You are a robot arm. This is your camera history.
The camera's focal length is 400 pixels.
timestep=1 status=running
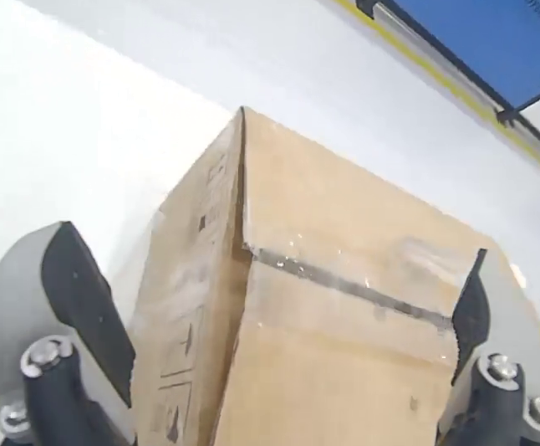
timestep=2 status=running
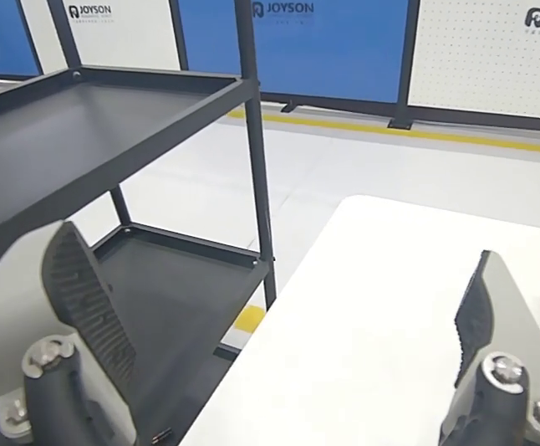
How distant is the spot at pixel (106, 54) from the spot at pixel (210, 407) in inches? 114 inches
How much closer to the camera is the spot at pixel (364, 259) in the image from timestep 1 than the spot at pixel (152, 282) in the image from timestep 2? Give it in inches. 19 inches
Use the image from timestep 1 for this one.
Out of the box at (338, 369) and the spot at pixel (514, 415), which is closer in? The spot at pixel (514, 415)
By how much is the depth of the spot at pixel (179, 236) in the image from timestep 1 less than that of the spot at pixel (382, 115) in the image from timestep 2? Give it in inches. 80 inches
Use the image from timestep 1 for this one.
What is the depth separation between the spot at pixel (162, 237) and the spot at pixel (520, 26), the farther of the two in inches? 84 inches
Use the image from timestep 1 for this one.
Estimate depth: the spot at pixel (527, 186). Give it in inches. 115 inches
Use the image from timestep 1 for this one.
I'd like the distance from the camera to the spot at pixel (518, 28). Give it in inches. 97 inches
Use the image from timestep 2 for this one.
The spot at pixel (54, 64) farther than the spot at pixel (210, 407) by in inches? 100 inches
